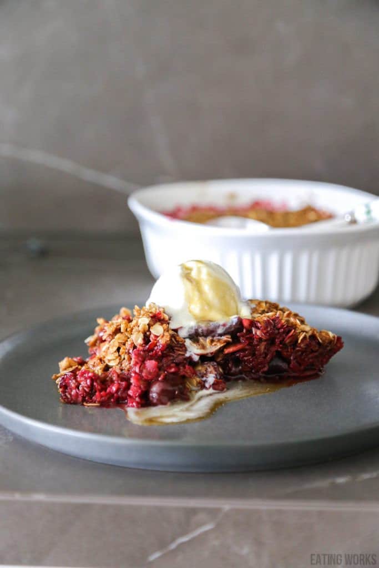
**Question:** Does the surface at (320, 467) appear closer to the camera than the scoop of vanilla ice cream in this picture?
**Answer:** yes

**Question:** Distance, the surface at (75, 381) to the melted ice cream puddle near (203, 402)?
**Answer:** roughly 6.3cm

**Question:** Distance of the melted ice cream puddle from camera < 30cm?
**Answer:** no

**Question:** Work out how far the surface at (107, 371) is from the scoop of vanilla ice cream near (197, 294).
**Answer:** That's roughly 6.1cm.

